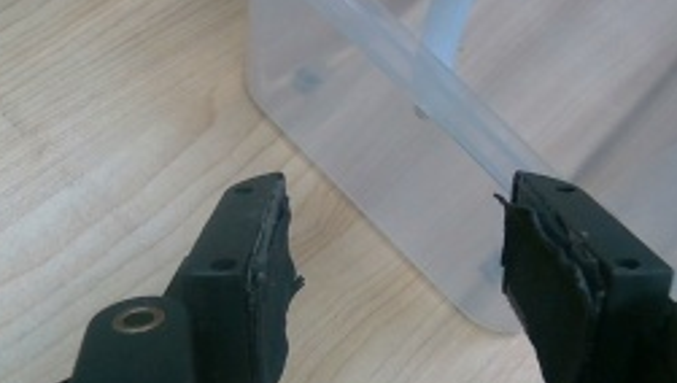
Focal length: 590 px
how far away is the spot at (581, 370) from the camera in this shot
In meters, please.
It's 0.080m away.
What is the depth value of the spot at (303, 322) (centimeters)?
Close to 22.5cm.
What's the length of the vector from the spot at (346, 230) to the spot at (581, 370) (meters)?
It's about 0.167m.
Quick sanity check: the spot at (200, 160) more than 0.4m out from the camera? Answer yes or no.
No.
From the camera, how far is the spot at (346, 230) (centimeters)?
Its depth is about 24.4cm.
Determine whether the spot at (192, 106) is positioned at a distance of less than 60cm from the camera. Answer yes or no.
Yes.
